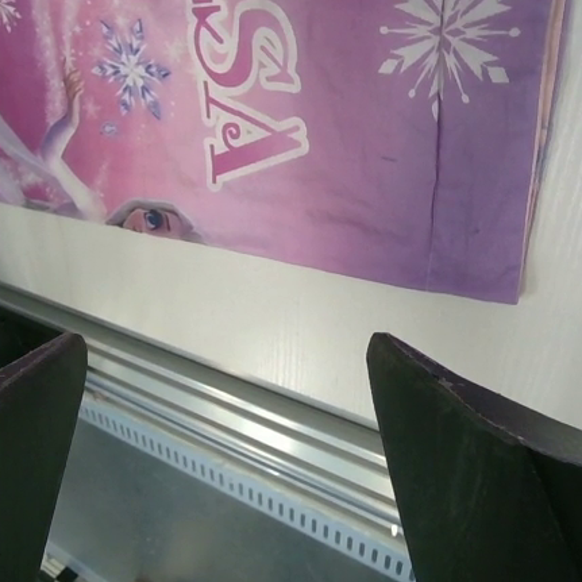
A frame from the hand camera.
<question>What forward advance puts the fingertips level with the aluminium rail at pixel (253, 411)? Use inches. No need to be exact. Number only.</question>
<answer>5</answer>
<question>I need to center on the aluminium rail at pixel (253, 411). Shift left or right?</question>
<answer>right</answer>
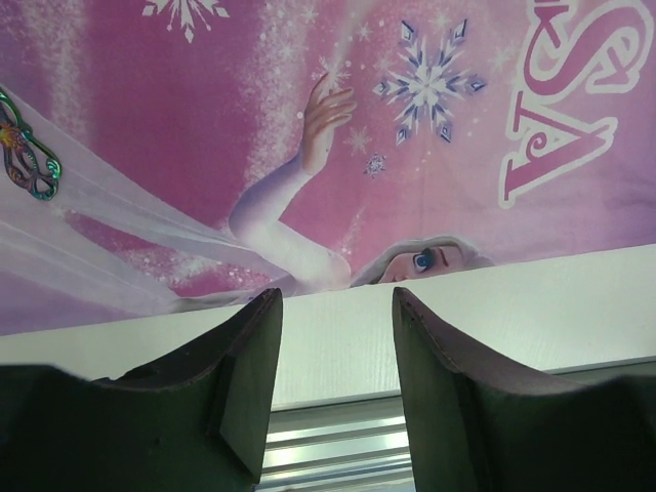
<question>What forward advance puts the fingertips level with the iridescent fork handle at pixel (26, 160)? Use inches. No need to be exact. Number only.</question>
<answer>3</answer>
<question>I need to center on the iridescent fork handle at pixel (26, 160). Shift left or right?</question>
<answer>left</answer>
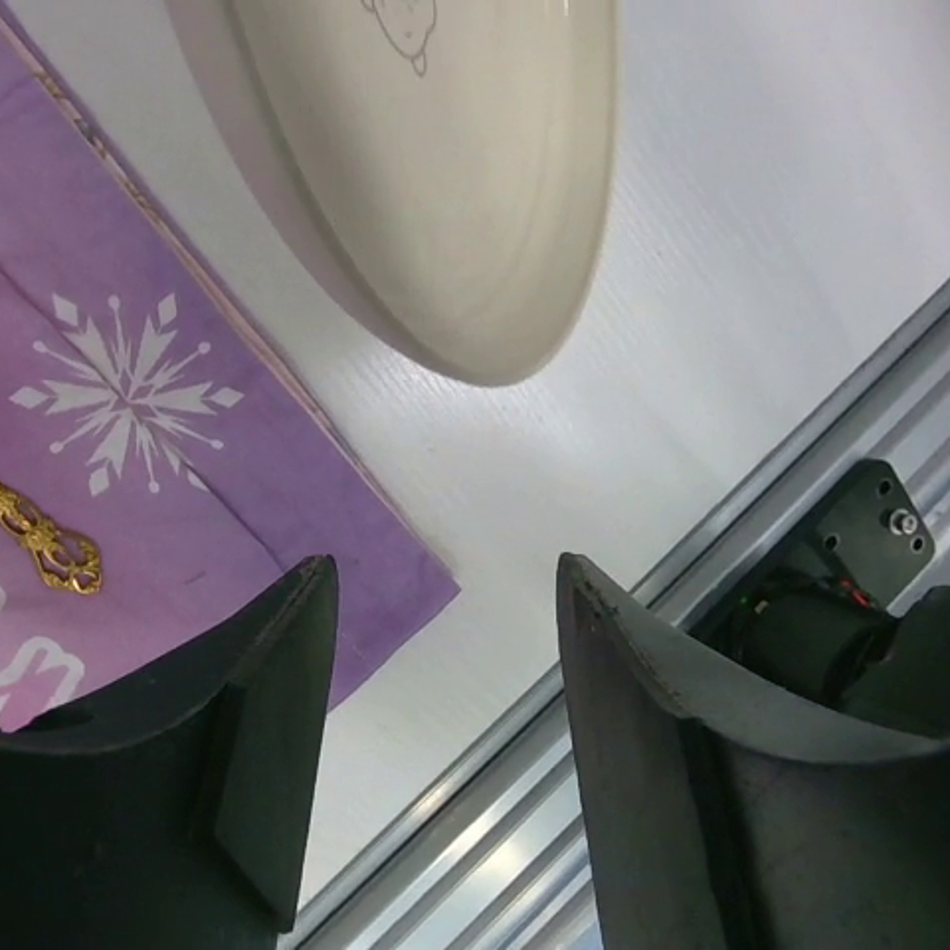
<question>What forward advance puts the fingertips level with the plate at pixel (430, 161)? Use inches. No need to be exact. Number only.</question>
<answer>3</answer>
